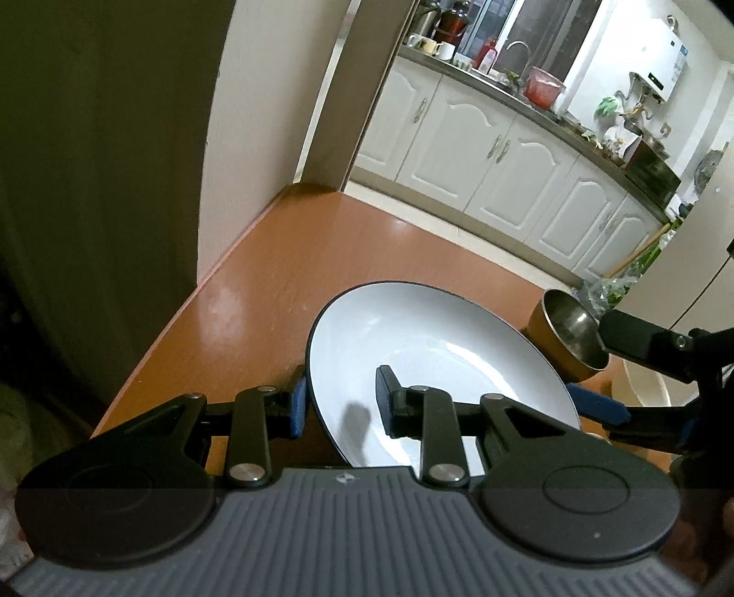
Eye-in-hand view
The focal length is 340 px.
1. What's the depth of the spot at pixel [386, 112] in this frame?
About 145.5 centimeters
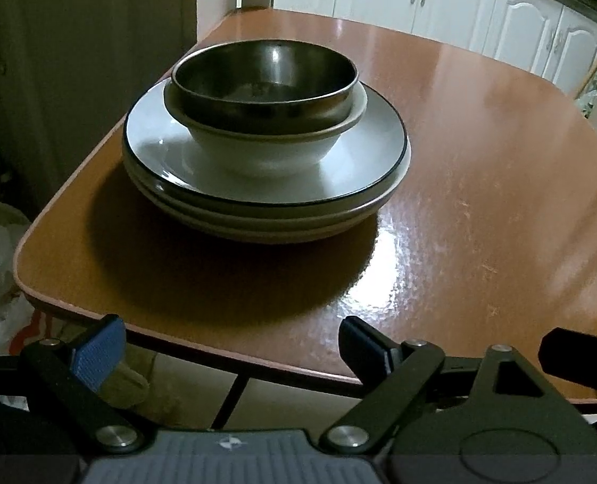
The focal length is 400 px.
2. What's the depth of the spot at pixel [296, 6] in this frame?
About 137.4 centimeters
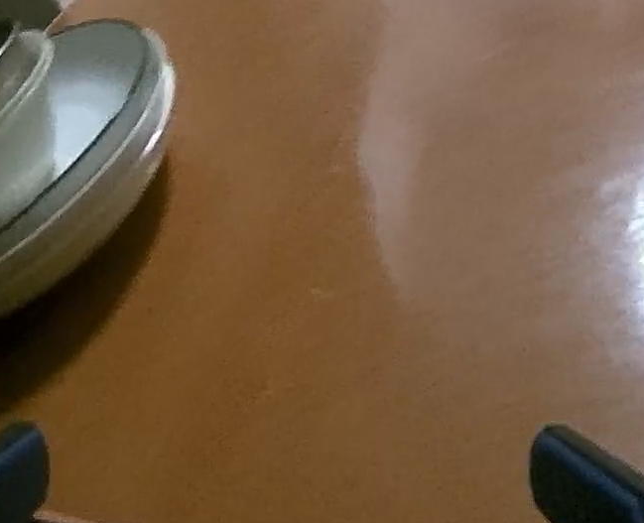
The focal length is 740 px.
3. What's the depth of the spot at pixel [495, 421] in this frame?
About 16.4 centimeters
